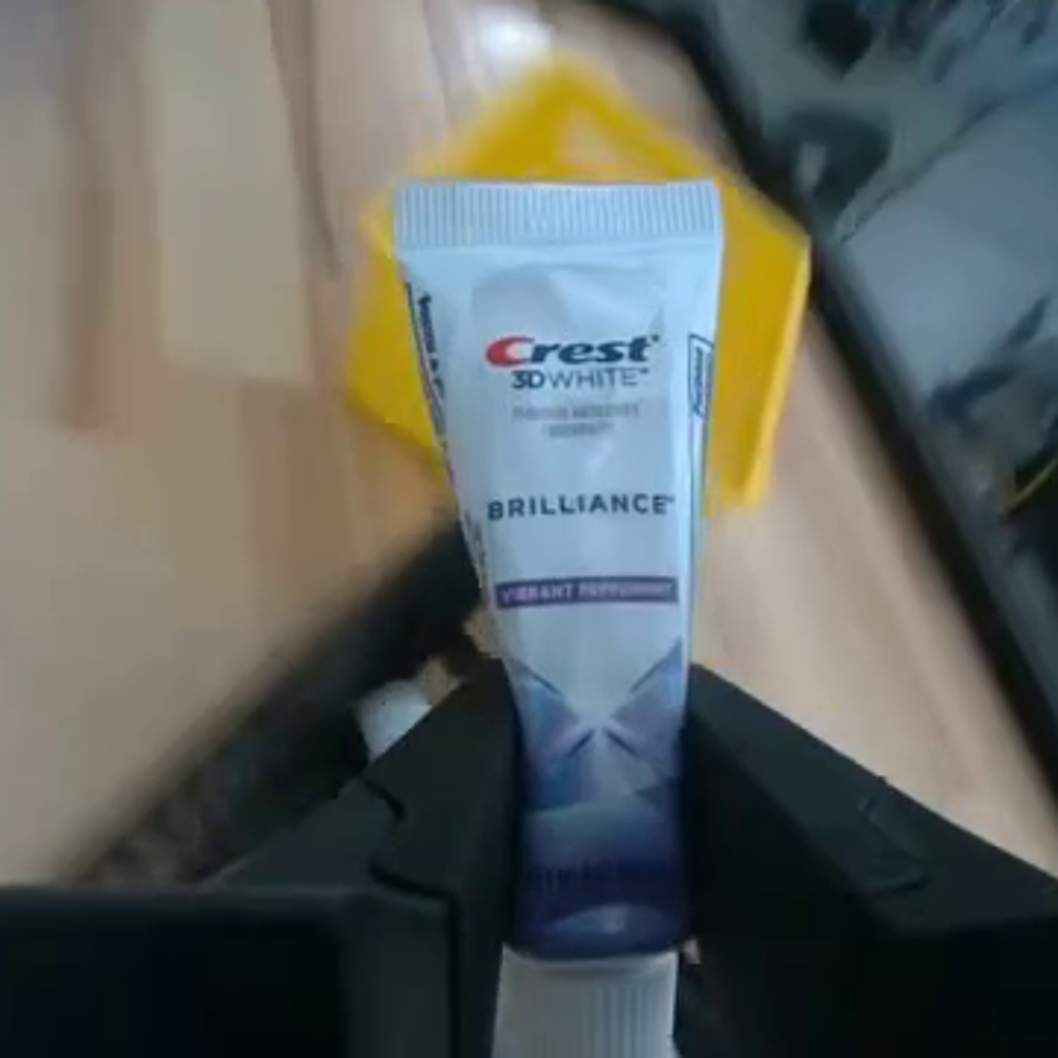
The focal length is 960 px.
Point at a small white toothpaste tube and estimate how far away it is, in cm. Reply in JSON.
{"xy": [562, 274], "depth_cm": 9.2}
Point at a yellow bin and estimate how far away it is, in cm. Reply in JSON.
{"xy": [562, 130], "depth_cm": 32.4}
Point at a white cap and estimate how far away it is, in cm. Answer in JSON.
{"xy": [580, 1009], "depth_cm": 9.2}
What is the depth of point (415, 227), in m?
0.095
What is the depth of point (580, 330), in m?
0.090
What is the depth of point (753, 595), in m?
0.307
